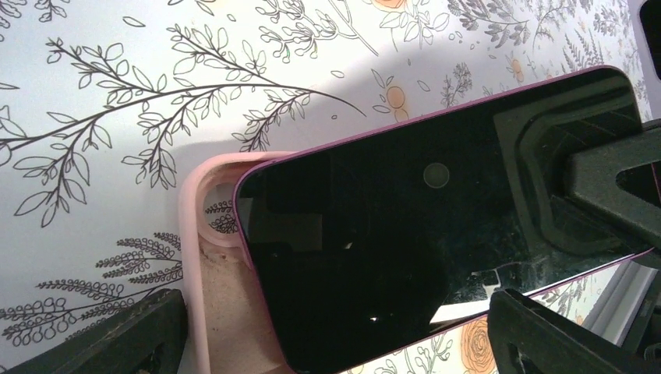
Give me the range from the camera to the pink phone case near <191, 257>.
10.0 centimetres
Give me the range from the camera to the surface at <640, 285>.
34.3 centimetres
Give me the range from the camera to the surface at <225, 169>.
10.9 centimetres
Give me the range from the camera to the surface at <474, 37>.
21.4 centimetres
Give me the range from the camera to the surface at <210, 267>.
10.5 centimetres
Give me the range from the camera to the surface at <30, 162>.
8.3 centimetres
